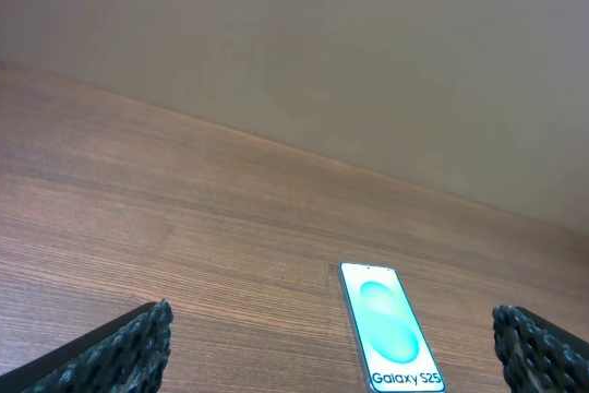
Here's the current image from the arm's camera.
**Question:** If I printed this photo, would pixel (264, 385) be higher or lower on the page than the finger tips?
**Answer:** Lower.

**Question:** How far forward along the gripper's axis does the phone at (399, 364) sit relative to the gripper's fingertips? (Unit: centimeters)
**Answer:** 13.6 centimeters.

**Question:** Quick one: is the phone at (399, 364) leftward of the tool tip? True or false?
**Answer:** False.

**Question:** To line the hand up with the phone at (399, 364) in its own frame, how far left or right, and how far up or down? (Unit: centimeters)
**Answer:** 5.2 centimeters right, then 18.6 centimeters down.

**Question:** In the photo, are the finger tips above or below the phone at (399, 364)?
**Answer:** Above.

